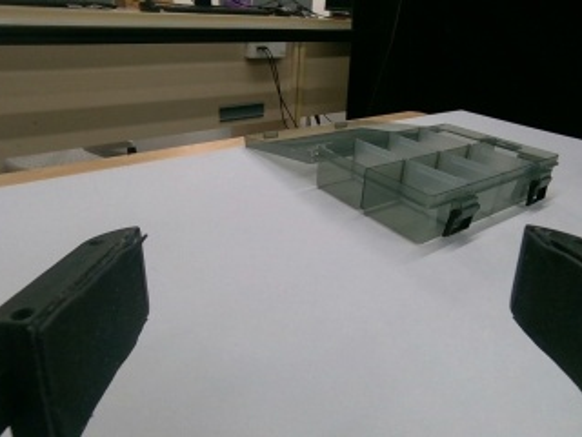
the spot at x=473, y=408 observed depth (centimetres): 17.3
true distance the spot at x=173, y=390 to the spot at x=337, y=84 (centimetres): 175.0
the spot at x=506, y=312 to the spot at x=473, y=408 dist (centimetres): 8.0
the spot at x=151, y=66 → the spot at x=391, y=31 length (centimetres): 85.7
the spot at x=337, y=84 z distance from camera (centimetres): 176.7
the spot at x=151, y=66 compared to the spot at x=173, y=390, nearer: spot at x=173, y=390
